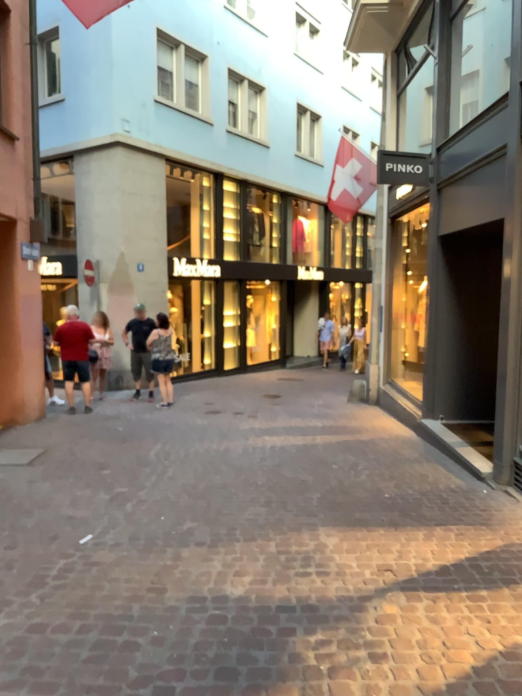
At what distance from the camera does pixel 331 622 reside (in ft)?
8.67

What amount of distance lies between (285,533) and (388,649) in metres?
1.51

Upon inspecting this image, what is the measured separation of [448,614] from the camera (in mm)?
2709

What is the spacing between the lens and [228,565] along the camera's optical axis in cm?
333

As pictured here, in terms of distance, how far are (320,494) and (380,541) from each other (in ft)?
3.66

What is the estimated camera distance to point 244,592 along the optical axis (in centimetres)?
297

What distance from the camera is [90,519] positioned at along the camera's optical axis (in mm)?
4109

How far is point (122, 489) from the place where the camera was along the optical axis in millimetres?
4883

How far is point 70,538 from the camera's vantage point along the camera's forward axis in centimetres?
373

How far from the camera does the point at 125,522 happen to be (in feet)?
13.4

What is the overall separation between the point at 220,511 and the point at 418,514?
1.44 m

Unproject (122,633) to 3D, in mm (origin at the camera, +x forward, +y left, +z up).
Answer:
(2564, 599, -1277)

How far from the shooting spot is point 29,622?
8.68ft

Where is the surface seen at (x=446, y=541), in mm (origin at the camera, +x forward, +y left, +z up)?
(3668, -1159, -1251)

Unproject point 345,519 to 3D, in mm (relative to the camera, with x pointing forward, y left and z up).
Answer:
(4133, -600, -1257)
